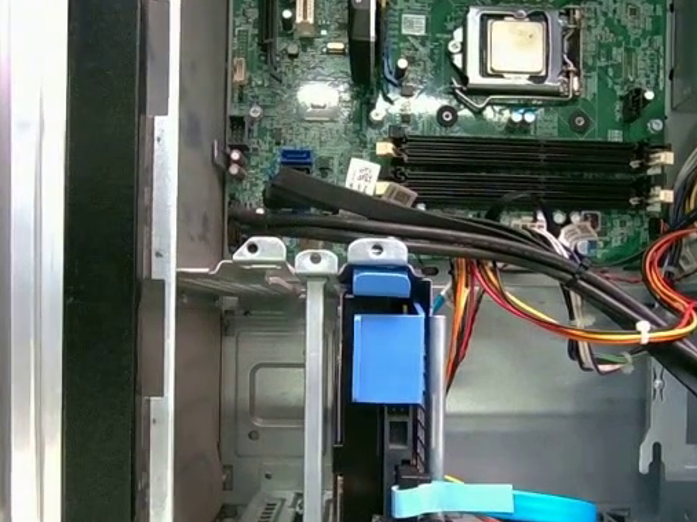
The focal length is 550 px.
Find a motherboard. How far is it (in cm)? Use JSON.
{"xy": [469, 101], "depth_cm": 30.1}
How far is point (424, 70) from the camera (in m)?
0.301
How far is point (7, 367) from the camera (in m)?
0.309
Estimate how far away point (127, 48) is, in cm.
14.0
